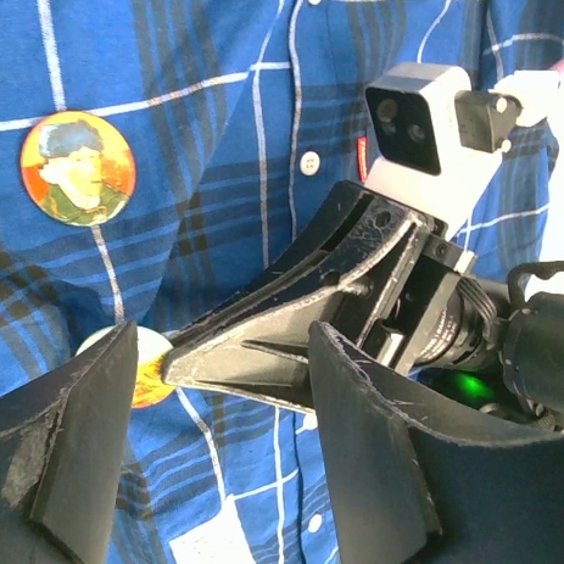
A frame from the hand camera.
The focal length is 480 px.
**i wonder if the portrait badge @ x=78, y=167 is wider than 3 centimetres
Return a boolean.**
true

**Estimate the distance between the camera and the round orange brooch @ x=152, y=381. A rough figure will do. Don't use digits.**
nineteen centimetres

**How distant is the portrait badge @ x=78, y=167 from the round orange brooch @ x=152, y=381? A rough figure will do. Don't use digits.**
nine centimetres

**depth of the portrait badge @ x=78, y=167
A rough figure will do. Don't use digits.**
eighteen centimetres

